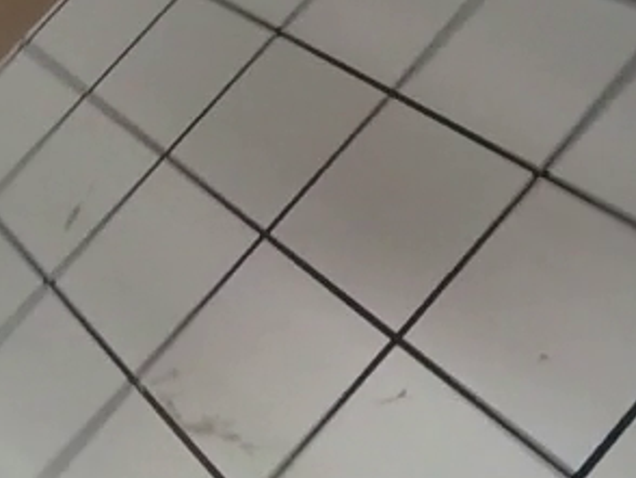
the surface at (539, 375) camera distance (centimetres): 35
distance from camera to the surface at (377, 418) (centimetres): 37
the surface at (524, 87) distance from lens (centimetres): 42
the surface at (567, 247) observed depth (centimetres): 37
